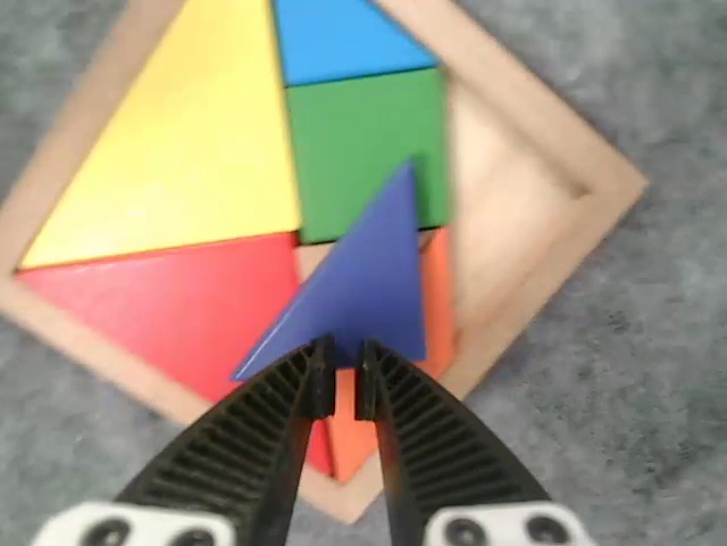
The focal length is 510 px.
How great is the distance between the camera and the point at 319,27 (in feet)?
0.37

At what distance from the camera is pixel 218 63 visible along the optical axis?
0.12 metres

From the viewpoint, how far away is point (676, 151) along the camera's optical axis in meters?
0.13

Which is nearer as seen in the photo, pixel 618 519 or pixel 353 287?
pixel 353 287

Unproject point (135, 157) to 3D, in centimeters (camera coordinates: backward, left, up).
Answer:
(-12.1, 5.2, 2.5)

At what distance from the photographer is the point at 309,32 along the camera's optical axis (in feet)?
0.37

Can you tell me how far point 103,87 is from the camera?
118 mm

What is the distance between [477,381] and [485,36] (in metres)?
0.08

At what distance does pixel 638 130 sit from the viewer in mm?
128

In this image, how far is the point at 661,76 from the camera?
12.5cm

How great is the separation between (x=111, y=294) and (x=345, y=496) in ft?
0.27

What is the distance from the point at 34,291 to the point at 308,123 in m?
0.08

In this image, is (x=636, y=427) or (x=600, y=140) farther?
(x=636, y=427)

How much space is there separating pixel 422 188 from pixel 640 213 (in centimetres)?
6.0

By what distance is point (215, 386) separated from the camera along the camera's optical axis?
13.3 centimetres

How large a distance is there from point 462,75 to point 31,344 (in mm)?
131

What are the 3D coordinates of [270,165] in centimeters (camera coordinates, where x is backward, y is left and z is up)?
(-12.0, 2.0, 2.4)

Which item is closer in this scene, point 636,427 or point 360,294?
point 360,294

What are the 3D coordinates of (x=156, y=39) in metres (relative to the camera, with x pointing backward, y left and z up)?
(-0.115, 0.045, 0.050)

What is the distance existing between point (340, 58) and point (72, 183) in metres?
0.07

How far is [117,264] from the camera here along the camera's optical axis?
0.13m
